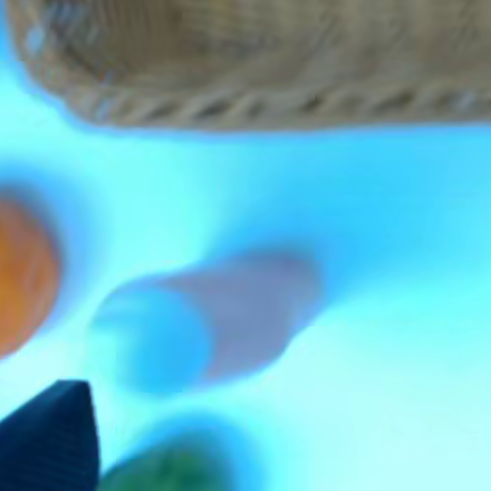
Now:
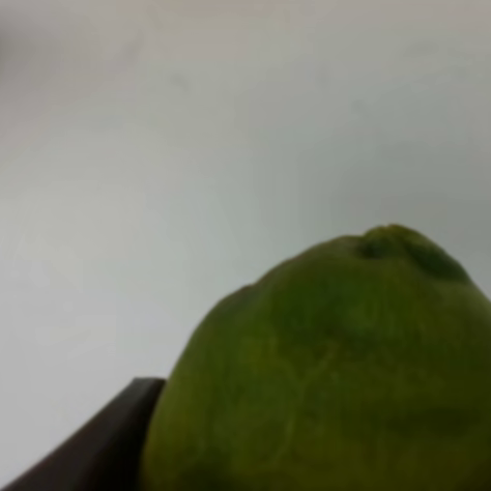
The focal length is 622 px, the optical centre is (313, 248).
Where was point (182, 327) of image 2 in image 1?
out of view
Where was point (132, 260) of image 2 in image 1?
out of view
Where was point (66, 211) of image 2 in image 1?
out of view
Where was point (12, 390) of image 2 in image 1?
out of view
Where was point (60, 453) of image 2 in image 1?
on the gripper
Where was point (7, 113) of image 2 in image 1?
out of view
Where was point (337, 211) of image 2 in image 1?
out of view
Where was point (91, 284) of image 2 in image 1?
out of view
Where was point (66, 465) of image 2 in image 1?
on the gripper
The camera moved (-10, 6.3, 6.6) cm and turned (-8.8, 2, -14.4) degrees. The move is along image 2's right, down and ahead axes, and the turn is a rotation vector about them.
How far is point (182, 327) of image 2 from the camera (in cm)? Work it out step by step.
Same point in image 1: out of view, so can't triangulate
Estimated depth ≈ 22.2 cm
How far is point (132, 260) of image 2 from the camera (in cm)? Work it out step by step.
Same point in image 1: out of view, so can't triangulate
Estimated depth ≈ 22.0 cm
